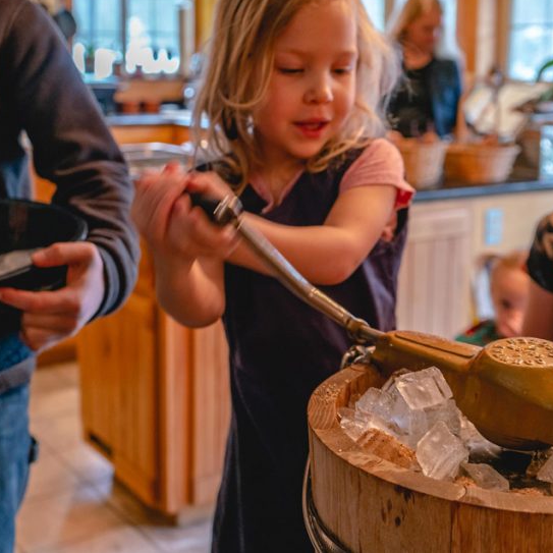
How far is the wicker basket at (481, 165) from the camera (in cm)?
315.4
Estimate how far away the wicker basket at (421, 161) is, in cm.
294.4
